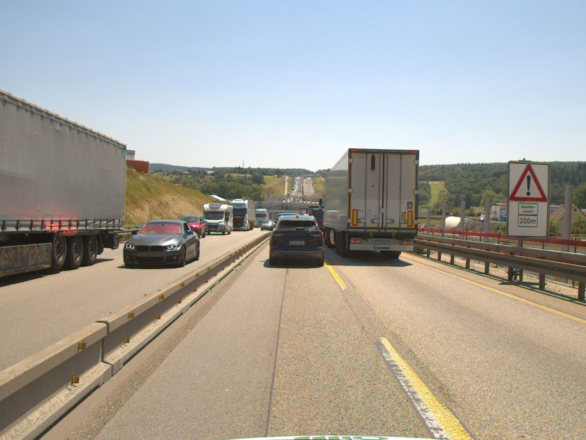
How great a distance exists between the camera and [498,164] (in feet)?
53.2

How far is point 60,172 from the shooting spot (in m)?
15.5

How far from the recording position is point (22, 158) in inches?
526

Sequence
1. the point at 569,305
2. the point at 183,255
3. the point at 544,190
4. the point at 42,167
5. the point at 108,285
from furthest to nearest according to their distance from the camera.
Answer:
the point at 183,255
the point at 544,190
the point at 42,167
the point at 108,285
the point at 569,305

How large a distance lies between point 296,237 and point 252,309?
8533mm

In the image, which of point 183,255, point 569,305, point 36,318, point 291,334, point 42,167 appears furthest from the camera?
point 183,255

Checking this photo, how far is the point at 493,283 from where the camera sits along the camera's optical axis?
14.6 metres

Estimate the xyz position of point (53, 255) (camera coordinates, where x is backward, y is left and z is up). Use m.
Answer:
(-15.30, 6.12, -0.85)

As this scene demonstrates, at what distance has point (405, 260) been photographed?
22712mm

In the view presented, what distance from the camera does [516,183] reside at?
16.1 meters

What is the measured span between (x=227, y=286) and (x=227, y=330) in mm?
5268

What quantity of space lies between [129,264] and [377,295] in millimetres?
10155

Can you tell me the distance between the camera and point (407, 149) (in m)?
21.2

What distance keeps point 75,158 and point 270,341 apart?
11377mm

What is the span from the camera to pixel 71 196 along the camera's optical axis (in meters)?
16.4

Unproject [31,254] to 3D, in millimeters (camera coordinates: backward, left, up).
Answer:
(-13945, 6080, -766)

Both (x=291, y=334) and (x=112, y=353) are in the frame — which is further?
(x=291, y=334)

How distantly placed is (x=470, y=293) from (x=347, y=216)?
30.0 feet

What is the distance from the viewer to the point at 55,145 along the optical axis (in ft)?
49.9

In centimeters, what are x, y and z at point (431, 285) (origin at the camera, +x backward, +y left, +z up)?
(-1407, -333, -148)

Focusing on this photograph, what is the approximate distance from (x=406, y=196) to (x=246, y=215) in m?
57.4

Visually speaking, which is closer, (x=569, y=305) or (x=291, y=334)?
(x=291, y=334)
